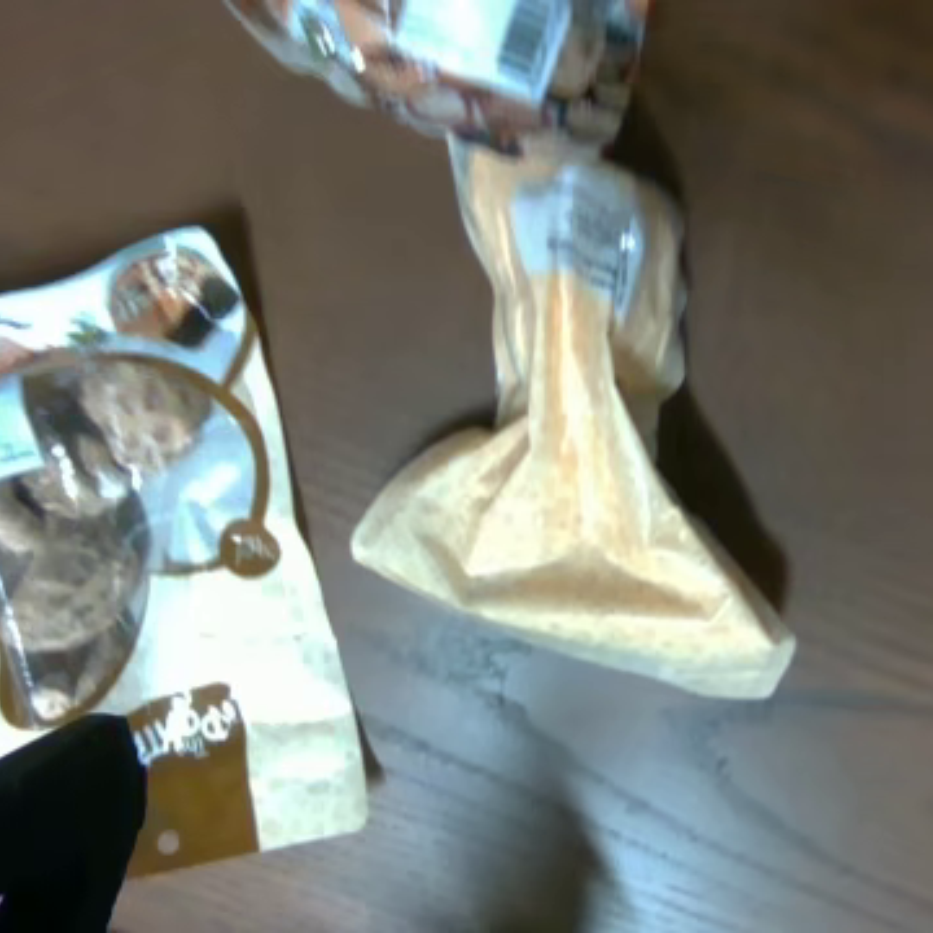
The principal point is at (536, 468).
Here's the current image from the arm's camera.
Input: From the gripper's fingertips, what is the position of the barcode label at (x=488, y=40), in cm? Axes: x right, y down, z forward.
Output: (-1.4, -16.7, 16.5)
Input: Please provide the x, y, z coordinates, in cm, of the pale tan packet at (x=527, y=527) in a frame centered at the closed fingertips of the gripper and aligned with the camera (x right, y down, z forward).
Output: (-0.2, -1.5, 17.7)
